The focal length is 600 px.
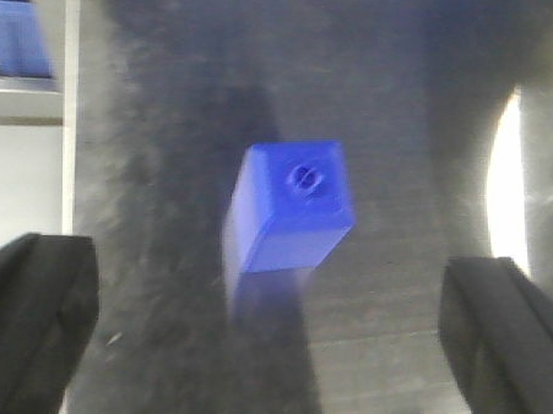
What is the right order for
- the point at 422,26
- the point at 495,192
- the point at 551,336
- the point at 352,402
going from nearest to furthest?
the point at 551,336 < the point at 352,402 < the point at 495,192 < the point at 422,26

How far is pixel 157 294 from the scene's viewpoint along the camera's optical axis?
0.321m

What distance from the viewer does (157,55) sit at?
0.370m

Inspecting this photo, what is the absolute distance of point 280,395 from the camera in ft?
1.024

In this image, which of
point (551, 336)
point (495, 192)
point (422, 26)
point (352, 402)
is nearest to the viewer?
point (551, 336)

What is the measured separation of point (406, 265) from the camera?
34.6cm

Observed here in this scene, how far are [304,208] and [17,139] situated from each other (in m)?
1.004

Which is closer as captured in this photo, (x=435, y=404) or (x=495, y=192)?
(x=435, y=404)

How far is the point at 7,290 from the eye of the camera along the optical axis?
0.314 ft

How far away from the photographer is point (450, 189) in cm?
36.9

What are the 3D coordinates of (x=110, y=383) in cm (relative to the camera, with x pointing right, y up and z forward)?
(-8.0, -8.5, 30.2)

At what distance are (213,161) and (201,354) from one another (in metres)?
0.109

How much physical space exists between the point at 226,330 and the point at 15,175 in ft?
3.123

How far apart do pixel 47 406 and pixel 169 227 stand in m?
0.242

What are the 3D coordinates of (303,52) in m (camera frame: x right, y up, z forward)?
(0.017, 0.101, 0.387)

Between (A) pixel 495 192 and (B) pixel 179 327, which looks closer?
(B) pixel 179 327

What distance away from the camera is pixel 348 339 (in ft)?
1.069

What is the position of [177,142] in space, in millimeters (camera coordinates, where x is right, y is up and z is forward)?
(-59, 38, 353)

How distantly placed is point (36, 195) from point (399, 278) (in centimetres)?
94.8

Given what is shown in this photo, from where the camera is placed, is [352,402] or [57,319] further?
[352,402]

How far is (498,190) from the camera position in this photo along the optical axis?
0.376m

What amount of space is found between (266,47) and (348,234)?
13.3 cm

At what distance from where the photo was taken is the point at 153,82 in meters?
0.364
